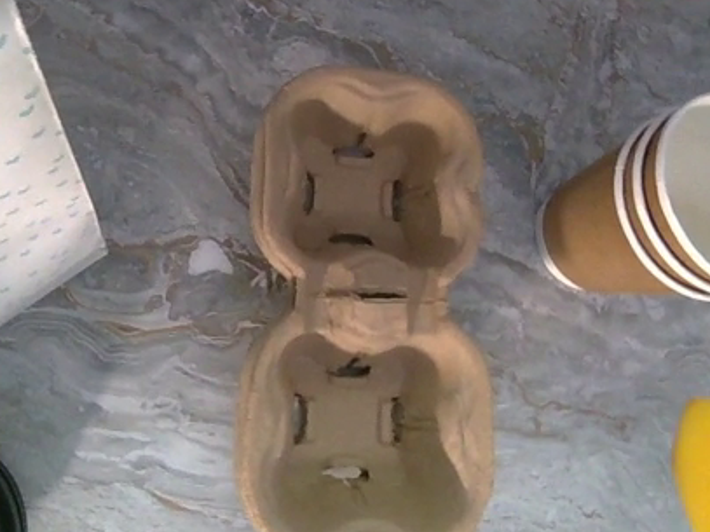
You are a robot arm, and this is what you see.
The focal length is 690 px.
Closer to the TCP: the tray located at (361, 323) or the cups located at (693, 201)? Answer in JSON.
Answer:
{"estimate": "tray"}
